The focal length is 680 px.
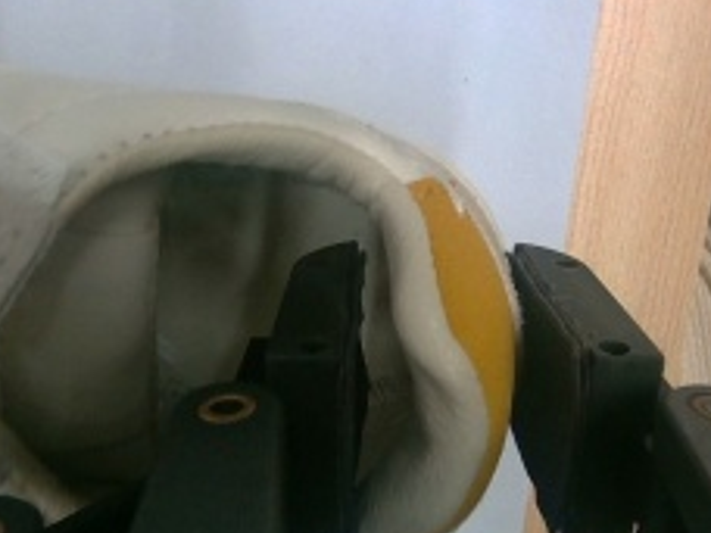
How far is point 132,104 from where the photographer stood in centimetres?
7.0

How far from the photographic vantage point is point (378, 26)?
128mm

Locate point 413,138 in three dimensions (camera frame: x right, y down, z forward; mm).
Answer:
(11, -25, 132)

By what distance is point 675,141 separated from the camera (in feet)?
0.522

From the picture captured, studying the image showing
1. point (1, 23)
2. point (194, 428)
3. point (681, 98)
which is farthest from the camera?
point (681, 98)

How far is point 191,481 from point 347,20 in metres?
0.094

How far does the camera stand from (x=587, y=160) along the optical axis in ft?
0.514

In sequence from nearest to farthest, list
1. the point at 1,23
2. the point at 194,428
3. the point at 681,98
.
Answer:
the point at 194,428, the point at 1,23, the point at 681,98

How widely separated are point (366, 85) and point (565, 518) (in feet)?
0.282

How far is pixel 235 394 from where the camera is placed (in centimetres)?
7.2

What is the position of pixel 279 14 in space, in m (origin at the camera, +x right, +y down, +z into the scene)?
(-0.014, -0.047, 0.126)

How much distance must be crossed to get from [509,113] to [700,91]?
5.8 cm

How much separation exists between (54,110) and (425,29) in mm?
79

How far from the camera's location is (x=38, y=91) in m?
0.072

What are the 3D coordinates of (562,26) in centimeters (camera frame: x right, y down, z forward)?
(4.0, -4.6, 13.0)

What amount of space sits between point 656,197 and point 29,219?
0.142 metres

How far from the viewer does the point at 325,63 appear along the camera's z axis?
0.422ft

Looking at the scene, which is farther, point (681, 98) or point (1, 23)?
point (681, 98)

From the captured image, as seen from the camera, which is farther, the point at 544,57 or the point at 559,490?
the point at 544,57

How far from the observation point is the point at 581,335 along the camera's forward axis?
76mm

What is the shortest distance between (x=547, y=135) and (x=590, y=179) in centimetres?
3.0

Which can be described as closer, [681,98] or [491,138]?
[491,138]

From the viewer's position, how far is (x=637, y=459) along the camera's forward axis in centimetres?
7.4
